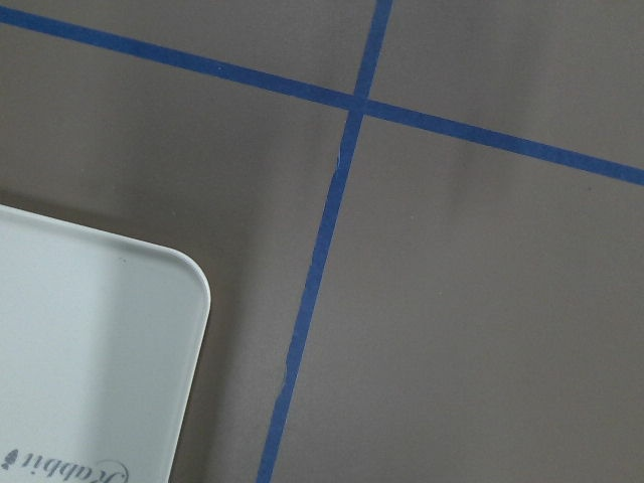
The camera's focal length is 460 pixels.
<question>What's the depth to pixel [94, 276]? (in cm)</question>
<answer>30.7</answer>
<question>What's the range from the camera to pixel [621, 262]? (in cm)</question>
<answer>31.5</answer>
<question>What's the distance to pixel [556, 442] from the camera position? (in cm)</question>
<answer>32.9</answer>
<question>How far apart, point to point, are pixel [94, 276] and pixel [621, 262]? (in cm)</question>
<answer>35.5</answer>
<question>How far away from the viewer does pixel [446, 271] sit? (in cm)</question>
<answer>31.4</answer>
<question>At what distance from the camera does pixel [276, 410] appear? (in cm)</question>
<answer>32.2</answer>
